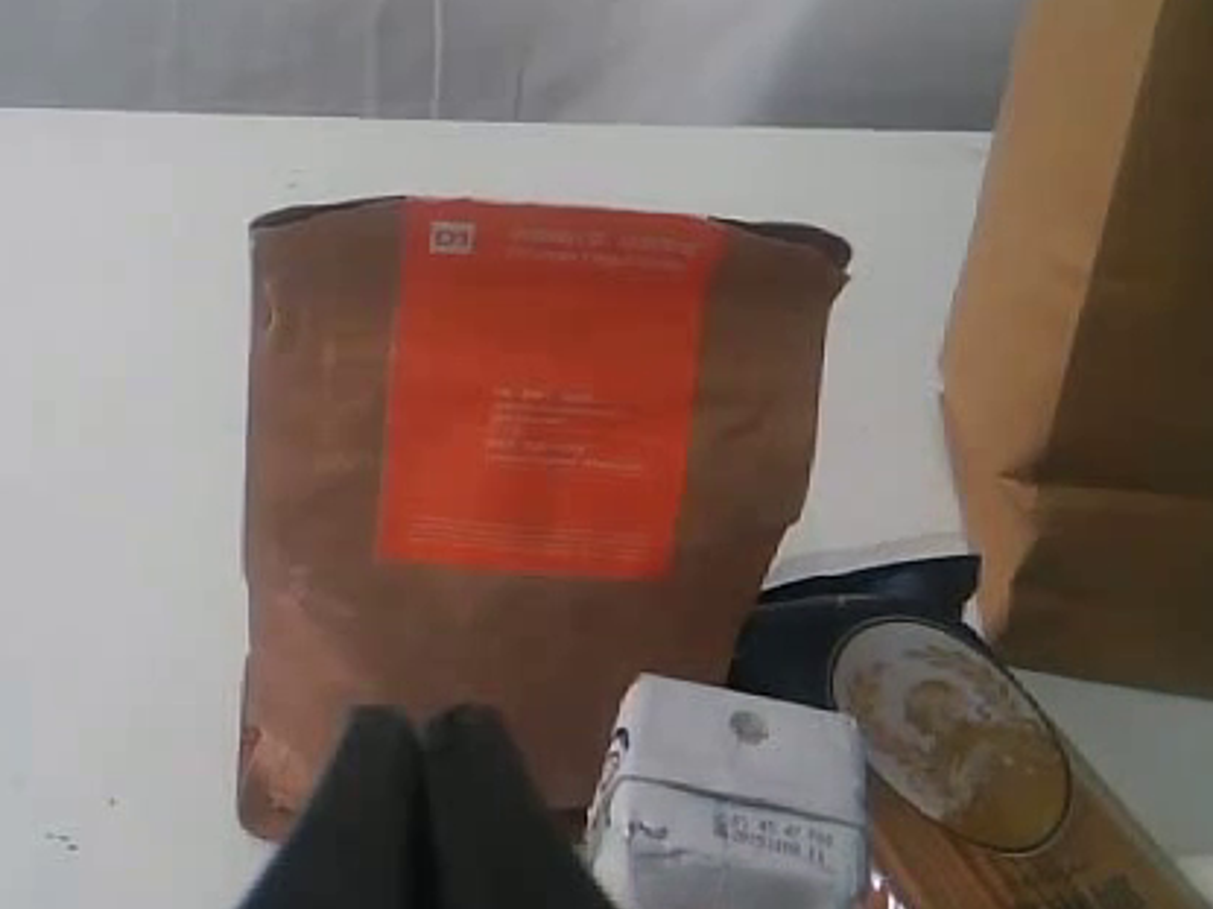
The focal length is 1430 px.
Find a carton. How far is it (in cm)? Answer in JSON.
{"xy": [729, 857], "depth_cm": 25.2}
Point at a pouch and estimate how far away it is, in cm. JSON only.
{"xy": [533, 480], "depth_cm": 31.0}
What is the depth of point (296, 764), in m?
0.356
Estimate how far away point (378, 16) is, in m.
0.766
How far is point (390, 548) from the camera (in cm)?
31.4
